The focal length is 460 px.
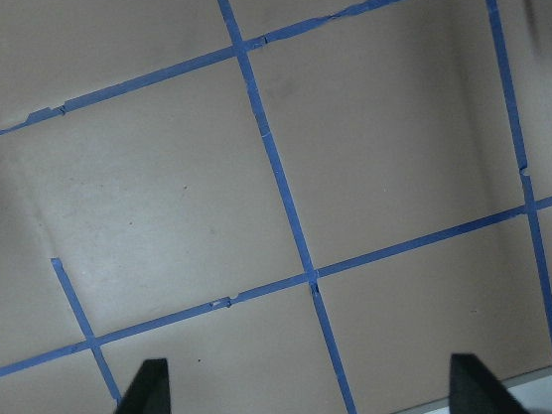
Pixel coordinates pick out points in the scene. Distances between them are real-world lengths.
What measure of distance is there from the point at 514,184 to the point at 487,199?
30 millimetres

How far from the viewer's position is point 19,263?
47.3 centimetres

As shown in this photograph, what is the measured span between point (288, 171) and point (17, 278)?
0.303m

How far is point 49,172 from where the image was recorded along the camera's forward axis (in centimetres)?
45.2

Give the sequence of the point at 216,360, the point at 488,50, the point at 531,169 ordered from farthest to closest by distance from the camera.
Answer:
the point at 216,360, the point at 531,169, the point at 488,50

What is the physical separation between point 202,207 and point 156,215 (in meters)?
0.047

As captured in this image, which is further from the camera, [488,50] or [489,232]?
[489,232]

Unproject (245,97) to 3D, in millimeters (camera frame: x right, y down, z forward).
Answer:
(-29, -105, 439)

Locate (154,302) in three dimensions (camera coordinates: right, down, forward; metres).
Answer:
(-0.129, 0.101, 0.488)

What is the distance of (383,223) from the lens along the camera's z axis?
473mm

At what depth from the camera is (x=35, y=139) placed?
1.456 feet

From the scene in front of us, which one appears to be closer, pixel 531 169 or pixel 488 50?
pixel 488 50

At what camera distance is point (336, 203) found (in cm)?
46.7

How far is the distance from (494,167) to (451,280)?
126mm

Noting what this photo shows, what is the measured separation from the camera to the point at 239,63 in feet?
1.416

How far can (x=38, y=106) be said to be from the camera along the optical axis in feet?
1.432

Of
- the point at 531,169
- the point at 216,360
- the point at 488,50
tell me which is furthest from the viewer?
the point at 216,360

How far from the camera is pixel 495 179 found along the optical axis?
0.465m

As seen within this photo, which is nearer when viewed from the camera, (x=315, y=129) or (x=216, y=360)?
(x=315, y=129)

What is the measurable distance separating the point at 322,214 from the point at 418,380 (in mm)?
223

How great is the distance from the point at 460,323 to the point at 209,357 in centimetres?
27.5

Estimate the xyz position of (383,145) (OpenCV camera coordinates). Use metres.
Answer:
(0.107, -0.061, 0.454)

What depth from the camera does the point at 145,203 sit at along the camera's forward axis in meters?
0.462
